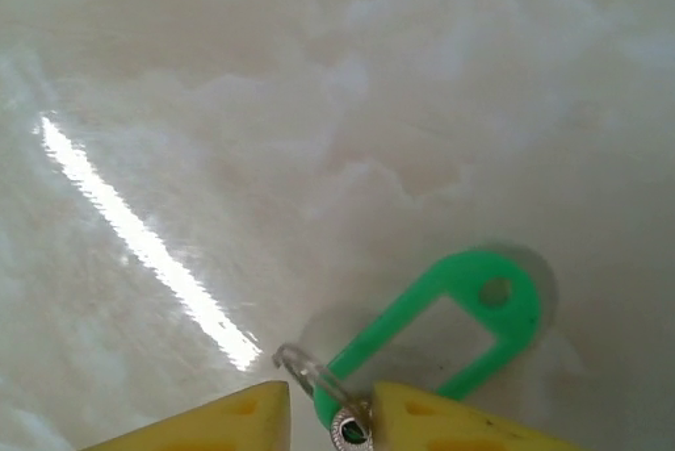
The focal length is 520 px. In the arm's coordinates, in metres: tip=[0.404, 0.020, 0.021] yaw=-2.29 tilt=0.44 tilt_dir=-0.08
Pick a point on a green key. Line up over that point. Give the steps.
Green key: at (447, 325)
Spot straight below the gripper: (344, 386)
Error right in the picture ≈ 0.019 m
Error up in the picture ≈ 0.014 m
Picture right, in the arm's axes = (cos(yaw), sin(yaw)) = (cos(-2.29), sin(-2.29)) = (-0.659, -0.752)
Picture up, in the arm's axes = (-sin(yaw), cos(yaw)) = (0.752, -0.659)
Move = error right * picture right + error up * picture up = 0.019 * (-0.659, -0.752) + 0.014 * (0.752, -0.659) = (-0.002, -0.024) m
New position = tip + move = (0.404, 0.020) + (-0.002, -0.024) = (0.402, -0.004) m
Length of the move = sqrt((-0.002)^2 + (-0.024)^2) = 0.024 m
Lined up already (within 0.02 m)? 0.024 >= 0.02, so no
